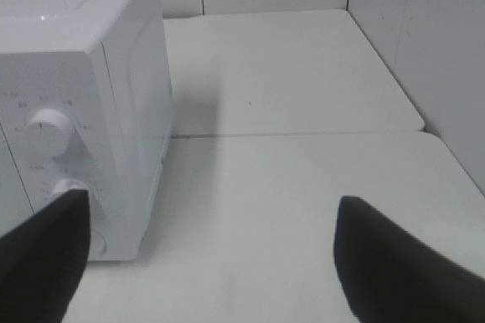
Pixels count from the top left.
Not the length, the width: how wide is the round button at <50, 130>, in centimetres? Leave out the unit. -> 3.6
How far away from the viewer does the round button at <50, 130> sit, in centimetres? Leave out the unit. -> 34.3
